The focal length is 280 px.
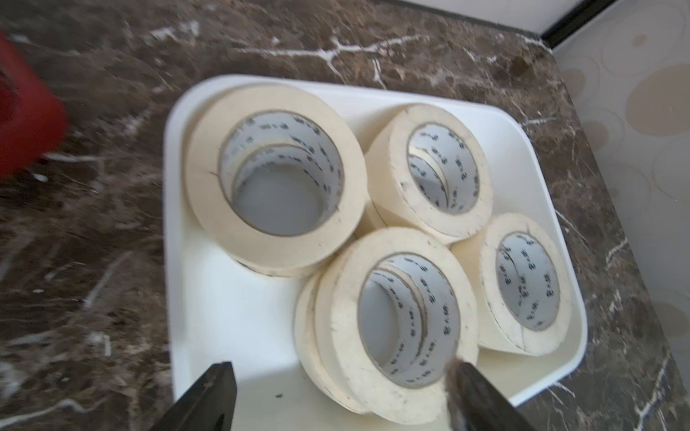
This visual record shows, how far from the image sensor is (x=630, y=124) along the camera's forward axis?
0.527 metres

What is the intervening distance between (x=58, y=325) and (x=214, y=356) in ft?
0.321

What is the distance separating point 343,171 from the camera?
205 mm

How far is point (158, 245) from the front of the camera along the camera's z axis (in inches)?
8.41

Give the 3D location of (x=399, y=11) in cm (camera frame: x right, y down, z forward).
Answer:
(7.6, -27.0, 40.3)

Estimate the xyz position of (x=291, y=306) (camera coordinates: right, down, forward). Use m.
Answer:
(-0.045, 0.072, 0.241)

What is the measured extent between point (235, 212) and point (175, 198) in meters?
0.033

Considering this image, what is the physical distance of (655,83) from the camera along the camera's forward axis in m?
0.494

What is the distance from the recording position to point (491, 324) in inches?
9.03

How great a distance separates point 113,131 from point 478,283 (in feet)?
1.024

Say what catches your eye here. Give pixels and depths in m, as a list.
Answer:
- white storage box [170,225]: 0.157 m

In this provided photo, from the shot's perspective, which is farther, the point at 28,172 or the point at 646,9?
the point at 646,9

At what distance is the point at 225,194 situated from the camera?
0.561ft

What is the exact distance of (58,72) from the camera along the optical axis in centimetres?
21.4

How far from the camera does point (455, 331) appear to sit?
0.679ft

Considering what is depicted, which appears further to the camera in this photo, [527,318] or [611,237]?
[611,237]

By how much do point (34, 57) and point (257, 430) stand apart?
0.996ft

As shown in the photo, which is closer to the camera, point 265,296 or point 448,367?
point 448,367
